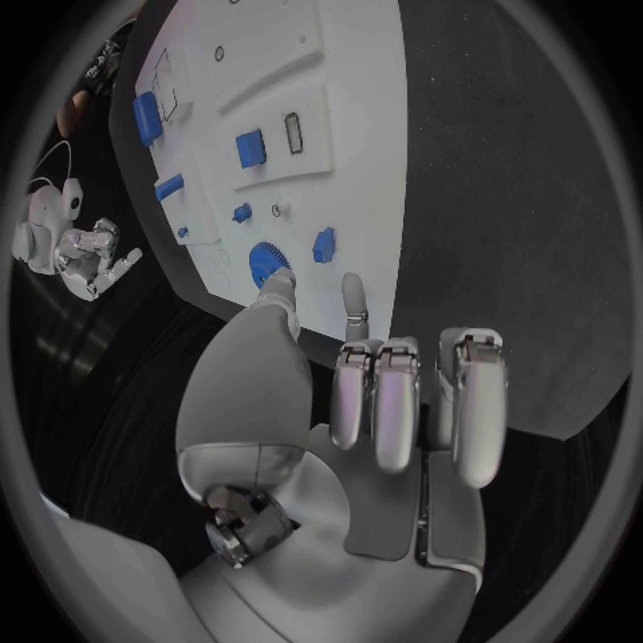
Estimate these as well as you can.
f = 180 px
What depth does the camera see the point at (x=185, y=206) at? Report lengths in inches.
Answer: Close to 7.9in.
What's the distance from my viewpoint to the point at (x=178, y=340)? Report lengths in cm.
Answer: I'd estimate 88.4cm.
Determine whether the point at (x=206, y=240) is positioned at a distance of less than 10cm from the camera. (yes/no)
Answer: no
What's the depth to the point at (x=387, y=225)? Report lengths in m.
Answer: About 0.131m from the camera.
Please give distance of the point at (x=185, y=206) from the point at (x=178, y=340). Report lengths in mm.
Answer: 987mm or so.
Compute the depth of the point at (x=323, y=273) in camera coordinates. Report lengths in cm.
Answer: 19.4cm or so.
